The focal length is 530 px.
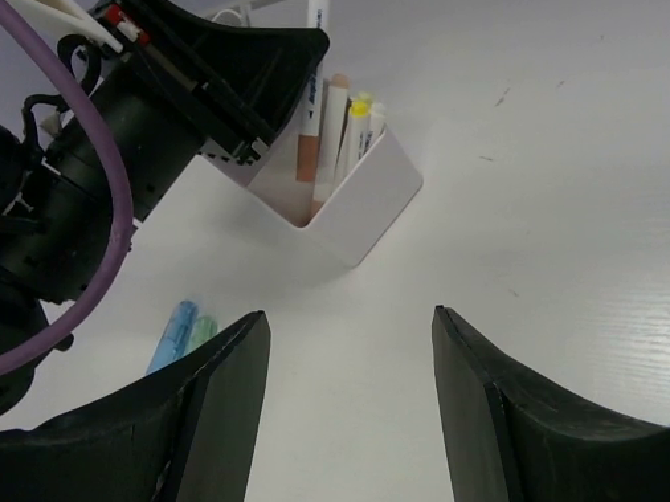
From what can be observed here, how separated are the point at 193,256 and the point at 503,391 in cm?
44.7

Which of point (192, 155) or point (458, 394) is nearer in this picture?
point (458, 394)

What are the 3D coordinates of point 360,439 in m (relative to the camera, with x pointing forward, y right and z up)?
(0.342, 0.017, -0.123)

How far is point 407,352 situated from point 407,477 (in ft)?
0.255

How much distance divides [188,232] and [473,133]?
0.288 meters

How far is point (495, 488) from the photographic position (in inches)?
3.00

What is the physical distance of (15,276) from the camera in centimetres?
23.7

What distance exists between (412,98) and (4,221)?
0.319 meters

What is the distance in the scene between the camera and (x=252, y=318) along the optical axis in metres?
0.140

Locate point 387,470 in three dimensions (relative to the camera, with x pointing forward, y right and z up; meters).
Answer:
(0.324, 0.033, -0.138)

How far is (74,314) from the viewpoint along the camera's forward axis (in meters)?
0.206

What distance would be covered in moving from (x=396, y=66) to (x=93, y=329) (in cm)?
39.0

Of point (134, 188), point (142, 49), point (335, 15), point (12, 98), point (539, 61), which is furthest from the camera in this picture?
point (12, 98)

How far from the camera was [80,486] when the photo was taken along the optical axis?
0.054 metres

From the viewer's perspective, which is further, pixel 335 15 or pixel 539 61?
pixel 335 15

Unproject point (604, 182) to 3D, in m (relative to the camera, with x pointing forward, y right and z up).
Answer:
(0.325, 0.173, 0.044)

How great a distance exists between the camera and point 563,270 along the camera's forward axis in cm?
31.7

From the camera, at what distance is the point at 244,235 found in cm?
47.9

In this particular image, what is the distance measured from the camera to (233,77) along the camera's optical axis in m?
0.283

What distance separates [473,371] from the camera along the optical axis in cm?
9.6

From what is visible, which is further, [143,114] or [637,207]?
[637,207]

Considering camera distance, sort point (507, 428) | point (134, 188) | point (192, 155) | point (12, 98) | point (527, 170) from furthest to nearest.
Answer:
point (12, 98) → point (527, 170) → point (192, 155) → point (134, 188) → point (507, 428)

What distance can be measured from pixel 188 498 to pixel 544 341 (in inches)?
10.55
